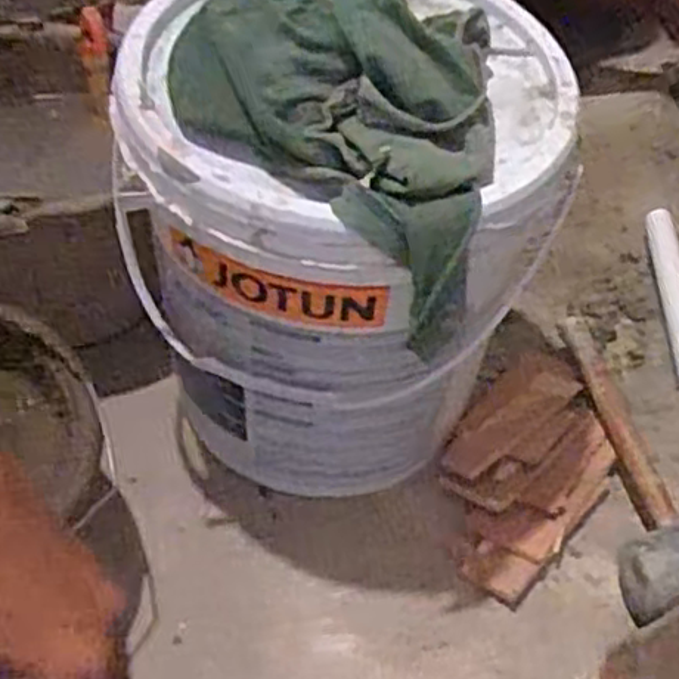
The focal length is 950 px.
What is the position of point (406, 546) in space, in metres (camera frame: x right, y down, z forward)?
(0.055, 0.168, 0.780)

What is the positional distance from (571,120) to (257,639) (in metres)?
0.45

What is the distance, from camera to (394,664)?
72.2cm

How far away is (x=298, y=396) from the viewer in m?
0.69

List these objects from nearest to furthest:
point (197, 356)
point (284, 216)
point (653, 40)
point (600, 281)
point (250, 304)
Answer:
1. point (284, 216)
2. point (250, 304)
3. point (197, 356)
4. point (600, 281)
5. point (653, 40)

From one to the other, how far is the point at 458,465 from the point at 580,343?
0.20 meters

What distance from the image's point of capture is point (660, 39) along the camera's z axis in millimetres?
1286

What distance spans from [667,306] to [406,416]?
367 mm

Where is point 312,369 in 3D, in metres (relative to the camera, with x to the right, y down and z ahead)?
(-0.019, 0.021, 0.662)

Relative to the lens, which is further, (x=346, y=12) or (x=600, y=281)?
(x=600, y=281)

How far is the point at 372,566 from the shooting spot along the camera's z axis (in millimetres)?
773

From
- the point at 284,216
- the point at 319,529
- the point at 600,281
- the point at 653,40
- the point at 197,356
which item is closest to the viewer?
the point at 284,216

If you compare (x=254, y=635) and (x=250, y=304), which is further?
(x=254, y=635)

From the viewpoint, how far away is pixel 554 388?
869mm

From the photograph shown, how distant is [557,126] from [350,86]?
14.0 centimetres

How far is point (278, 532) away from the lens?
2.598ft

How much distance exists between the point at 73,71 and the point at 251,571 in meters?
0.53

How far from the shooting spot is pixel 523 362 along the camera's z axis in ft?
3.00

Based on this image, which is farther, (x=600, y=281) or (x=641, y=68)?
(x=641, y=68)

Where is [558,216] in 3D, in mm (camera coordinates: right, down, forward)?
(145, -82, 619)

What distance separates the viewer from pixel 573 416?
846 millimetres

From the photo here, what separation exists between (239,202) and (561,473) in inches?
16.04

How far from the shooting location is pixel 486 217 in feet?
1.81
